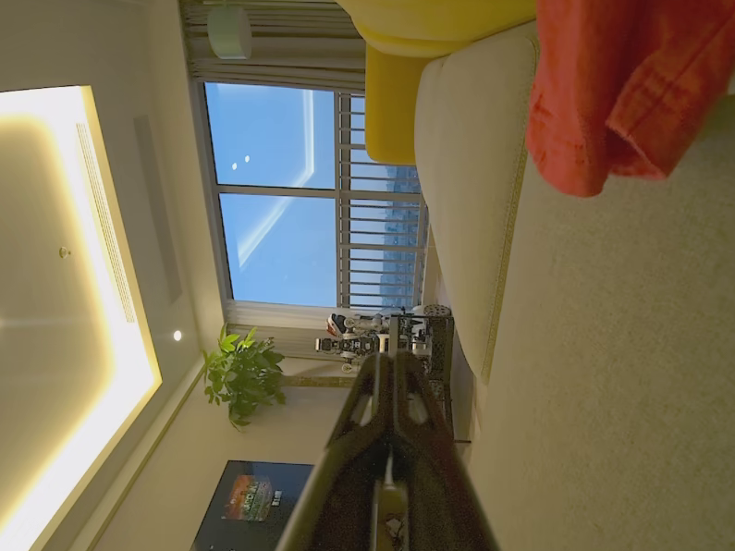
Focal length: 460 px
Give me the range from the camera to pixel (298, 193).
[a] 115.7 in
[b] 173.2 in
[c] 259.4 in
[b]
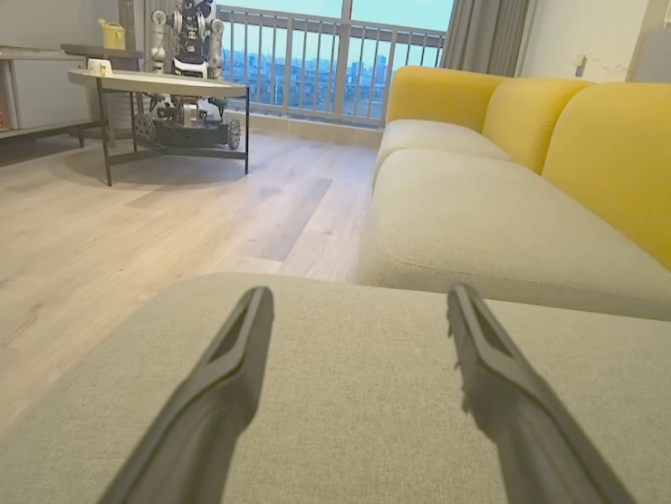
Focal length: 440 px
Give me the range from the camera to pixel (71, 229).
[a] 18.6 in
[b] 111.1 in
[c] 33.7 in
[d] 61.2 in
[d]
